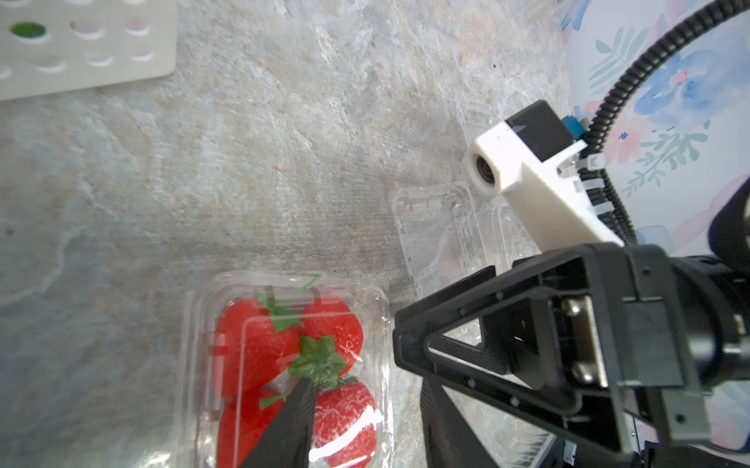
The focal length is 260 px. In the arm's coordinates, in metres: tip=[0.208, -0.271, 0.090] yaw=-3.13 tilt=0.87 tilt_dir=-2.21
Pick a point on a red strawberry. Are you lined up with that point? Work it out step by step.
Red strawberry: pixel (345, 406)
Where the gripper would land if lowered vertically: (319, 362)
Offset right in the image: about 0.014 m
Offset up in the image: about -0.022 m
Image right, in the arm's axes = (cos(yaw), sin(yaw)) = (cos(-3.13), sin(-3.13)) = (-1.000, -0.012)
Image up, in the arm's axes = (-sin(yaw), cos(yaw)) = (0.012, -1.000)
Move = offset right * image right + offset up * image up = 0.014 * (-1.000, -0.012) + (-0.022) * (0.012, -1.000) = (-0.014, 0.022) m
Target = tip + move = (0.208, -0.271) + (-0.014, 0.022) = (0.194, -0.249) m
Length of the move = sqrt((-0.014)^2 + 0.022^2) = 0.026 m
Lined up (within 0.02 m)? 0.026 >= 0.02, so no
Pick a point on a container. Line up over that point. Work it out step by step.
Container: pixel (254, 316)
Where the gripper would land if lowered vertically: (319, 362)
Offset right in the image: about -0.031 m
Offset up in the image: about 0.021 m
Image right, in the arm's axes = (cos(yaw), sin(yaw)) = (cos(-3.13), sin(-3.13)) = (-1.000, -0.012)
Image up, in the arm's axes = (-sin(yaw), cos(yaw)) = (0.012, -1.000)
Move = offset right * image right + offset up * image up = -0.031 * (-1.000, -0.012) + 0.021 * (0.012, -1.000) = (0.031, -0.021) m
Target = tip + move = (0.208, -0.271) + (0.031, -0.021) = (0.239, -0.292) m
Length of the move = sqrt(0.031^2 + (-0.021)^2) = 0.037 m
Lined up before the move (within 0.02 m)? 0.037 >= 0.02, so no
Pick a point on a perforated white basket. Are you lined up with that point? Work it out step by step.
Perforated white basket: pixel (71, 44)
Where the gripper would land if lowered vertically: (319, 362)
Offset right in the image: about -0.108 m
Offset up in the image: about 0.132 m
Image right, in the arm's axes = (cos(yaw), sin(yaw)) = (cos(-3.13), sin(-3.13)) = (-1.000, -0.012)
Image up, in the arm's axes = (-sin(yaw), cos(yaw)) = (0.012, -1.000)
Move = offset right * image right + offset up * image up = -0.108 * (-1.000, -0.012) + 0.132 * (0.012, -1.000) = (0.110, -0.131) m
Target = tip + move = (0.208, -0.271) + (0.110, -0.131) = (0.318, -0.402) m
Length of the move = sqrt(0.110^2 + (-0.131)^2) = 0.171 m
Lined up (within 0.02 m)? 0.171 >= 0.02, so no
